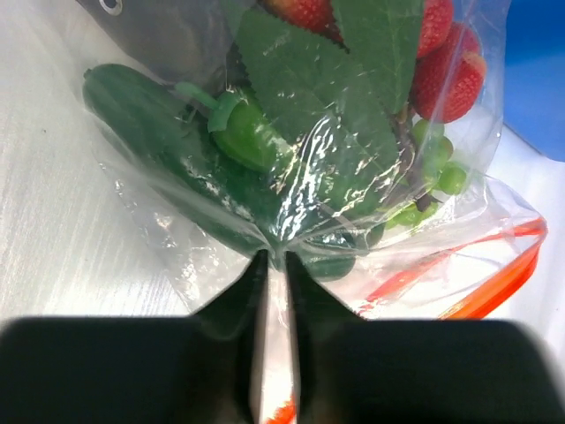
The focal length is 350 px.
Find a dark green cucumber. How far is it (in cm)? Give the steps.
Position in the image: (228, 199)
Opposite edges: (85, 80), (287, 240)
Size in pixels = √((287 − 85)² + (240 − 80)²) = 258 px
Actual size ≈ 10.5 cm
Distance from the camera = focal length × actual size ÷ size in pixels = 350 × 10.5 ÷ 258 = 14.2 cm
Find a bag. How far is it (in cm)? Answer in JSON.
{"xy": [328, 132], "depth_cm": 14.0}
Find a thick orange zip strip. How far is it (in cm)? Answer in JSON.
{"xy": [503, 284], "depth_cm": 20.3}
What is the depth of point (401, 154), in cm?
15.5
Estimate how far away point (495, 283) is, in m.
0.204
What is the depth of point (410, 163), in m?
0.160
